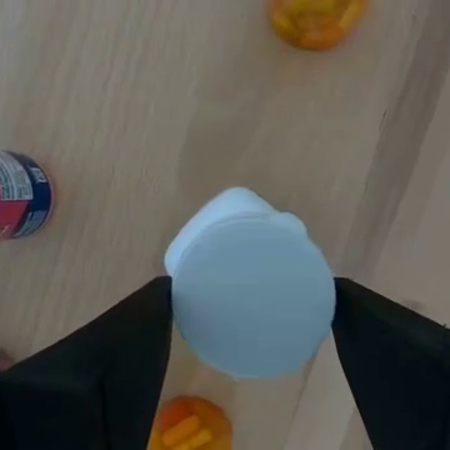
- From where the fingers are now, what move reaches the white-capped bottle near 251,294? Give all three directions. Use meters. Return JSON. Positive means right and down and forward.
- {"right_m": -0.003, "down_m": -0.009, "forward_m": -0.013}
